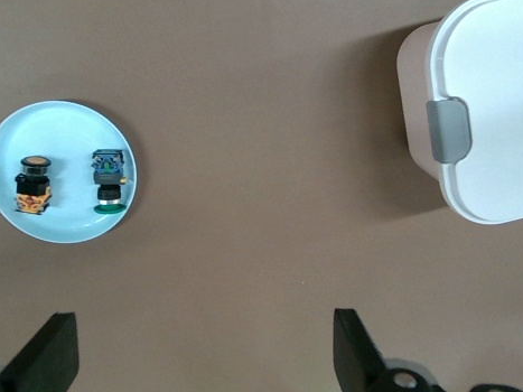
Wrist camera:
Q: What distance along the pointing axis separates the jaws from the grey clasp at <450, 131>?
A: It's 27.8 cm.
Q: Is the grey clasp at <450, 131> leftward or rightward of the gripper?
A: Going by the photo, right.
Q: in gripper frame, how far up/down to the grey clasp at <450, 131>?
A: Shift 6.2 cm up.
